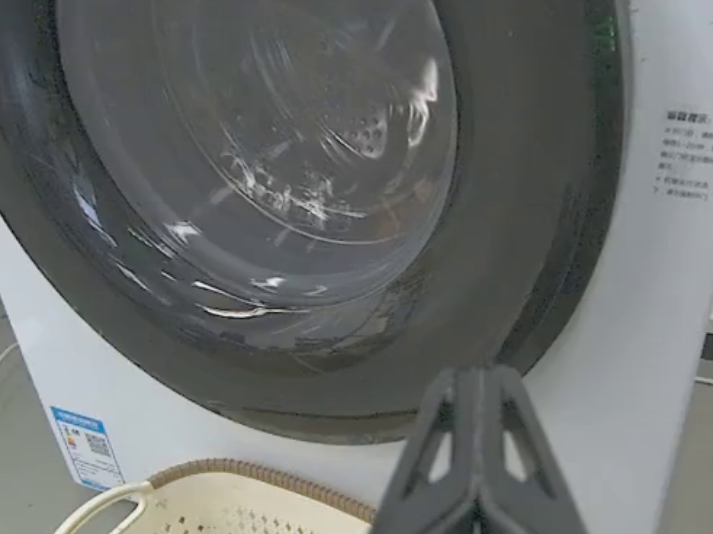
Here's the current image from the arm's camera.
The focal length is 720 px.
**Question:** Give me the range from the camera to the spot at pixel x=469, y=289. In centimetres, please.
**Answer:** 42.5 cm

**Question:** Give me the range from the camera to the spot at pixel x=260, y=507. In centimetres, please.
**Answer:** 65.1 cm

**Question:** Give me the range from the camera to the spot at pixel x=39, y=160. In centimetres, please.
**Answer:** 57.4 cm

